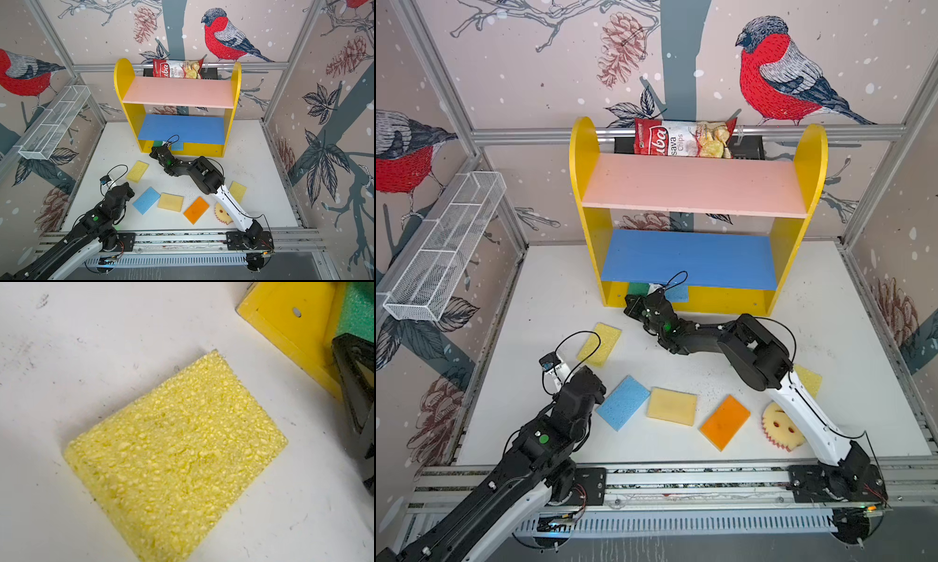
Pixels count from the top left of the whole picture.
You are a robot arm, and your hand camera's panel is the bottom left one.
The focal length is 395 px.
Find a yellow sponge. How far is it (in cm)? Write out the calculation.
Pixel: (175, 462)
Endpoints: (138, 399), (223, 514)
Size in pixels = sqrt((223 - 138)**2 + (514 - 399)**2) = 143 px
True size ~ 7.4 cm
Distance = focal length * true size / size in pixels = 395 * 7.4 / 143 = 20.4 cm
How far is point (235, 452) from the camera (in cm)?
23.1
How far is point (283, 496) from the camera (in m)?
0.254
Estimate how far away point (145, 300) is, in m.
0.273
